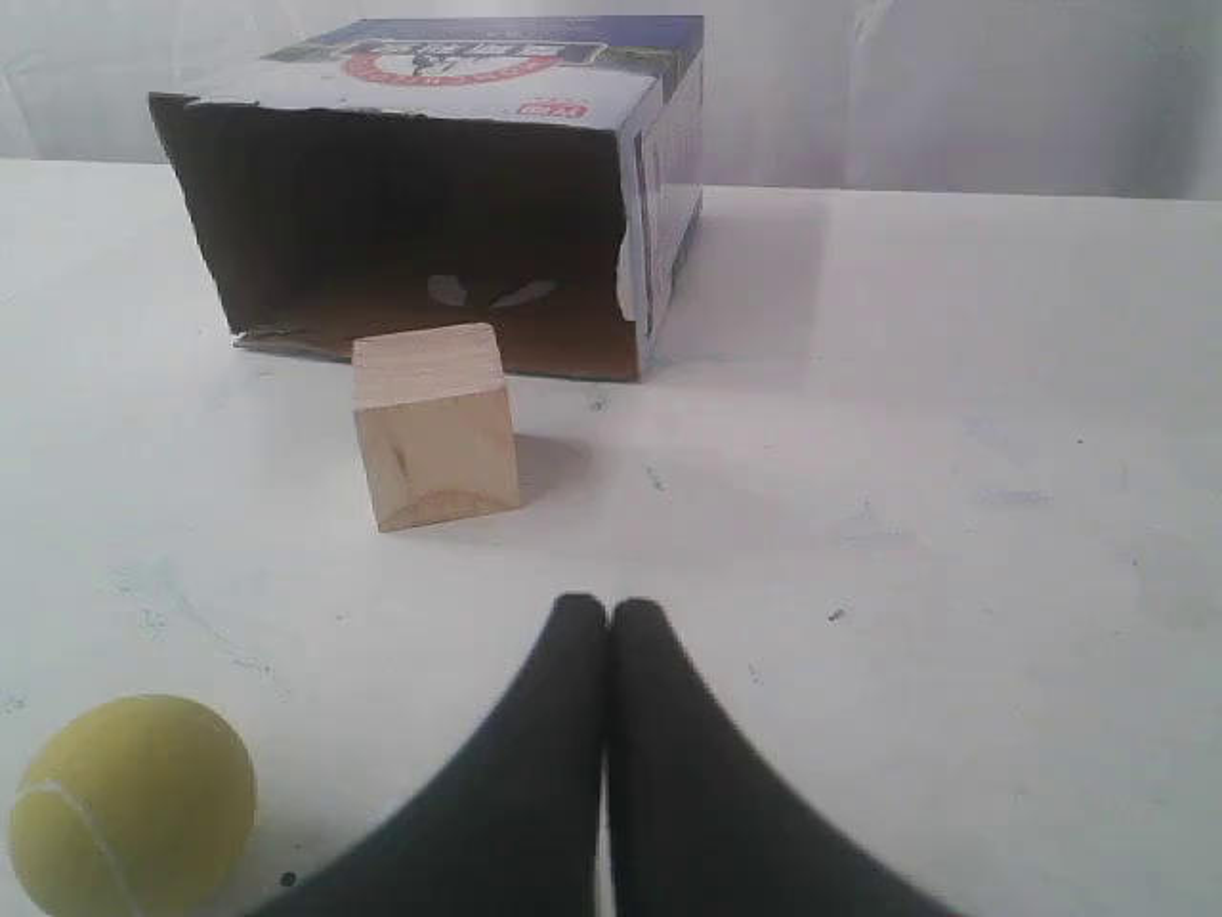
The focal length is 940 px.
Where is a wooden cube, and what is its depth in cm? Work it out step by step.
Pixel: (434, 428)
Opposite edges: (420, 332), (447, 519)
Span in pixels = √((447 − 420)² + (519 − 332)²) = 189 px
Actual span ≈ 8.2 cm
Distance from the camera = focal length × actual span / span in pixels = 940 × 8.2 / 189 = 40.8 cm
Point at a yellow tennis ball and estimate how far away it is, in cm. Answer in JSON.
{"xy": [134, 810], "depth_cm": 23.6}
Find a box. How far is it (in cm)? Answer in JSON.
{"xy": [392, 172], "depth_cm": 62.5}
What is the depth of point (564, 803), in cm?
7.3
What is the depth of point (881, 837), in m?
0.28
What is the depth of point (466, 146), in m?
0.45
